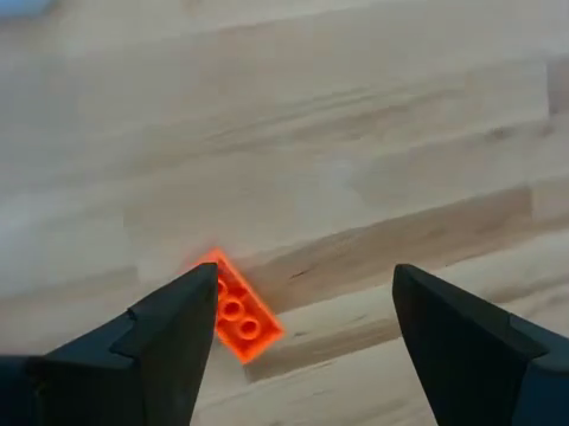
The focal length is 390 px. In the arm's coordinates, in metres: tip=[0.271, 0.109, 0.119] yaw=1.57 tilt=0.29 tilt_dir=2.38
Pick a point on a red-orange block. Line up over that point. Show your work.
Red-orange block: at (249, 329)
Where the gripper would land: (252, 217)
Gap right in the image ≈ -0.005 m
Gap up in the image ≈ -0.064 m
Image right, in the arm's axes = (cos(yaw), sin(yaw)) = (cos(1.57), sin(1.57)) = (0.001, 1.000)
Image up, in the arm's axes = (-sin(yaw), cos(yaw)) = (-1.000, 0.001)
Move = gap right × image right + gap up × image up = -0.005 × (0.001, 1.000) + (-0.064) × (-1.000, 0.001) = (0.064, -0.005) m
Goal = tip + move = (0.271, 0.109) + (0.064, -0.005) = (0.335, 0.104) m
Length of the move = √(0.064² + (-0.005)²) = 0.064 m
Already lined up (within 0.02 m)? 0.064 ≥ 0.02, so no
